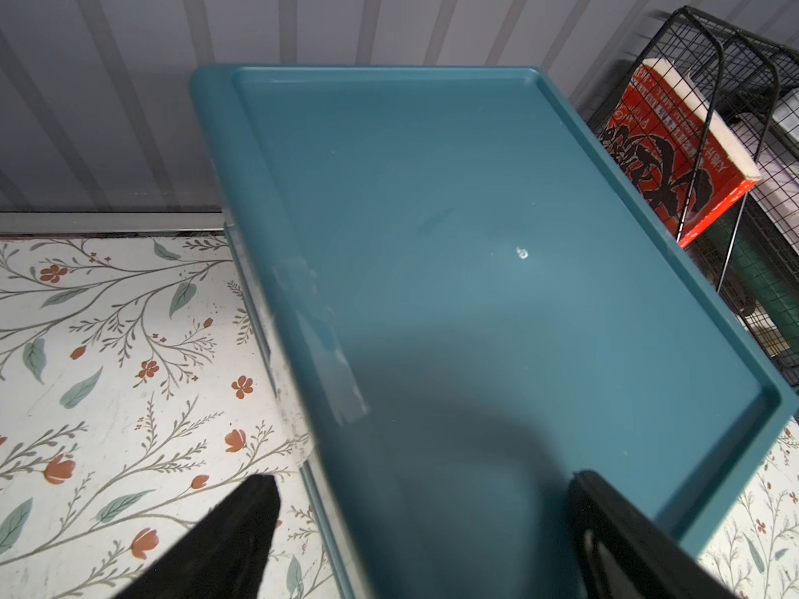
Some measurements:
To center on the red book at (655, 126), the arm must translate right.
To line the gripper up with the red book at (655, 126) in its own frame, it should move 219mm to the right and 82mm up.
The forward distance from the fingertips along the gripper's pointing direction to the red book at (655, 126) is 278mm.
